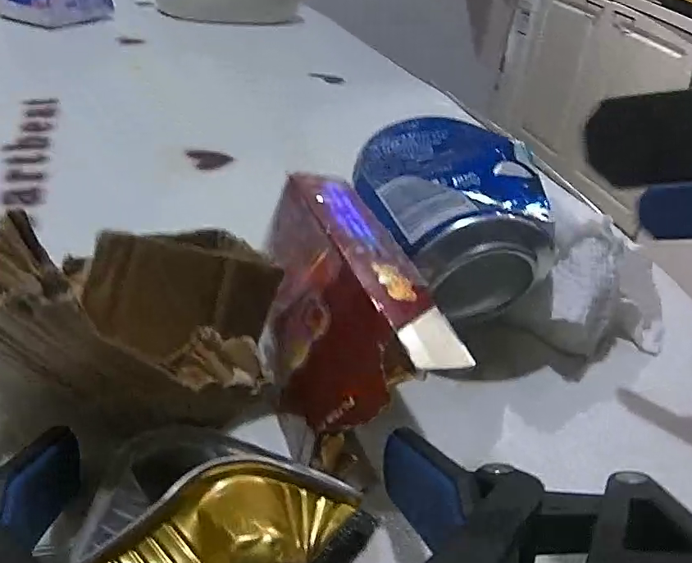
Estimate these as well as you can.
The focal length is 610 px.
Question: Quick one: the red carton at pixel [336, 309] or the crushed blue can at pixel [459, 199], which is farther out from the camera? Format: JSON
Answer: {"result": "crushed blue can"}

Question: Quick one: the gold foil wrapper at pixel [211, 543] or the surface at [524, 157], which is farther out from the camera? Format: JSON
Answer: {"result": "surface at [524, 157]"}

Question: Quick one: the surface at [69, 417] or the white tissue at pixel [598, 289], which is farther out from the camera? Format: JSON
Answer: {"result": "white tissue at pixel [598, 289]"}

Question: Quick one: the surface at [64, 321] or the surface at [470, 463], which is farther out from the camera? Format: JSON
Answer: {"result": "surface at [470, 463]"}

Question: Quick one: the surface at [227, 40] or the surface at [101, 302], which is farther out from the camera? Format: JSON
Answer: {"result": "surface at [227, 40]"}

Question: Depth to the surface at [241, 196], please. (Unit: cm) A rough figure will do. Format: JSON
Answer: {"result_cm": 31}

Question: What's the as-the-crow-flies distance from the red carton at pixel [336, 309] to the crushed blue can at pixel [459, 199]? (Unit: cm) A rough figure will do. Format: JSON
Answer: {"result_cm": 8}

